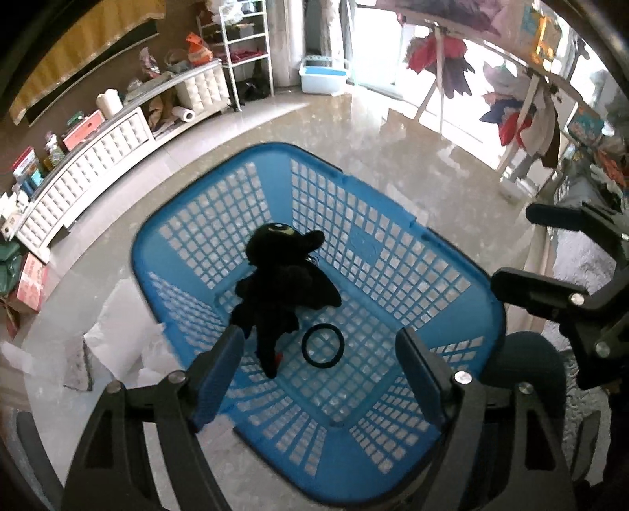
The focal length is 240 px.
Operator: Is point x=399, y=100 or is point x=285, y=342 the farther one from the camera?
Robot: Point x=399, y=100.
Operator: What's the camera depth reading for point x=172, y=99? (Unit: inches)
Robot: 44.4 in.
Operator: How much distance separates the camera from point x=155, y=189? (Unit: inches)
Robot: 14.2 in.
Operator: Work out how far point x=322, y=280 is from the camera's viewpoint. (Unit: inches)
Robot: 9.6 in.
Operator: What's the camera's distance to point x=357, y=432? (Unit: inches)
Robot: 6.8 in.
